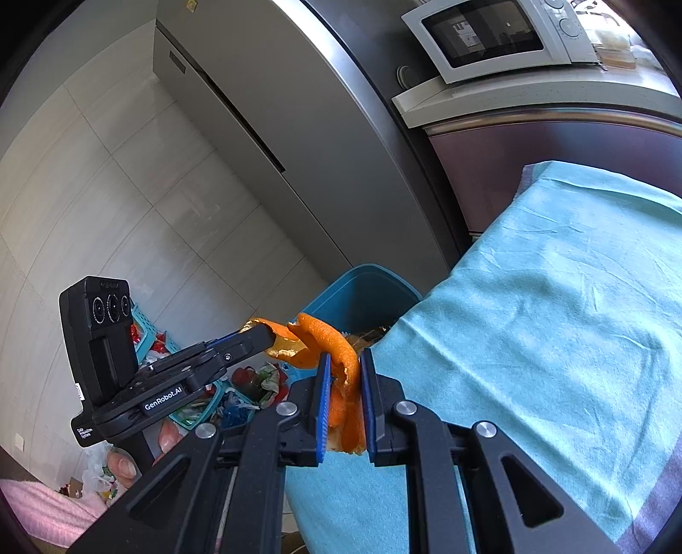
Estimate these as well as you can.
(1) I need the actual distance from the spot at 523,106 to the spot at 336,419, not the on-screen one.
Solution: The distance of the spot at 523,106 from the spot at 336,419 is about 54 cm.
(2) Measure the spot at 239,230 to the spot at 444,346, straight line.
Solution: The Euclidean distance from the spot at 239,230 to the spot at 444,346 measures 129 cm.
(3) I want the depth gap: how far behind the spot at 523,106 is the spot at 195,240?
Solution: The depth of the spot at 195,240 exceeds that of the spot at 523,106 by 84 cm.
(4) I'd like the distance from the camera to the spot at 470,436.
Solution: Relative to the camera, the spot at 470,436 sits at a depth of 7 cm.
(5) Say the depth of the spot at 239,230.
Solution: As far as I can tell, the spot at 239,230 is 125 cm from the camera.
